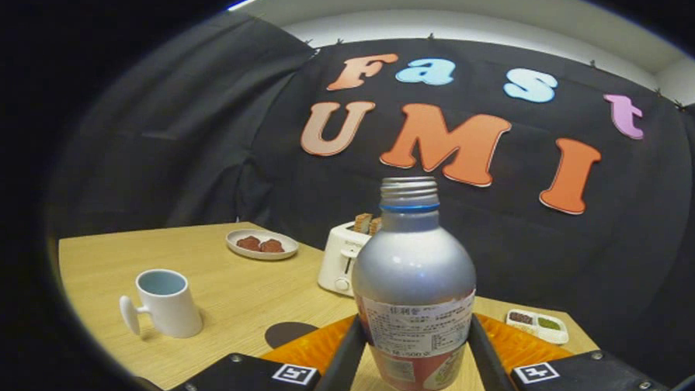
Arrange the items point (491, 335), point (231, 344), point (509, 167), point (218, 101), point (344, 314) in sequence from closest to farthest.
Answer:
1. point (491, 335)
2. point (231, 344)
3. point (344, 314)
4. point (509, 167)
5. point (218, 101)

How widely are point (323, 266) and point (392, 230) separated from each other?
1.493 feet

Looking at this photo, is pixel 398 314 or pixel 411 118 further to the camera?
pixel 411 118

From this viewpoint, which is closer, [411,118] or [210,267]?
[210,267]

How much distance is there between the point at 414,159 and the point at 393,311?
74.9 cm

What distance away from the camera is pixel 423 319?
0.096 meters

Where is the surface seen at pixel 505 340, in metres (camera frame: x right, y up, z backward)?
(0.072, -0.079, -0.084)

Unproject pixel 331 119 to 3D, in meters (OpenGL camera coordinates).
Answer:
(-0.074, 0.346, -0.969)

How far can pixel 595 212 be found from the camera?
1.640ft

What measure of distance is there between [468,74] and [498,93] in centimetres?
13.7

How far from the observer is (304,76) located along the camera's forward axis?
1.038m

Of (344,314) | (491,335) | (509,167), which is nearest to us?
(491,335)

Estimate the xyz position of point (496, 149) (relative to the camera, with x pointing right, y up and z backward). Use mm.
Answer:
(441, 179, -672)

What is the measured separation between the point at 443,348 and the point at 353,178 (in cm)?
81.9

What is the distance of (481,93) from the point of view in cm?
70.1

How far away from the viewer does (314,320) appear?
0.389m

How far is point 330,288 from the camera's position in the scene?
51.3 cm

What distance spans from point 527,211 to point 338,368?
0.757 meters

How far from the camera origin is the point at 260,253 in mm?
604

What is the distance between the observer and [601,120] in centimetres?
49.1

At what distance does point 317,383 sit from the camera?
69 mm

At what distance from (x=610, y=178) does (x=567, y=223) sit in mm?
249

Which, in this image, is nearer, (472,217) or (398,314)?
(398,314)
